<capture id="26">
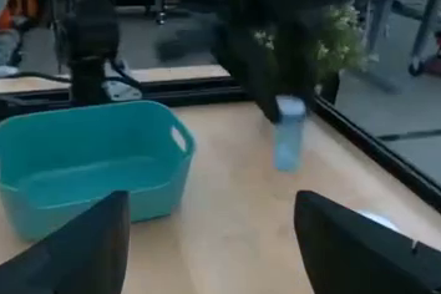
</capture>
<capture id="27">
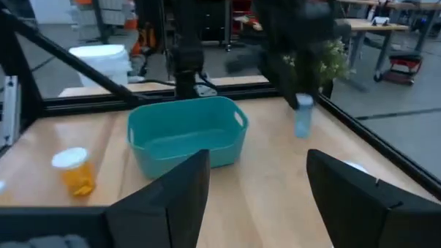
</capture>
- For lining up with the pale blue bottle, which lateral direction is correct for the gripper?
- Right
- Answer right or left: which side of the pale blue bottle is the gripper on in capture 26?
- Left
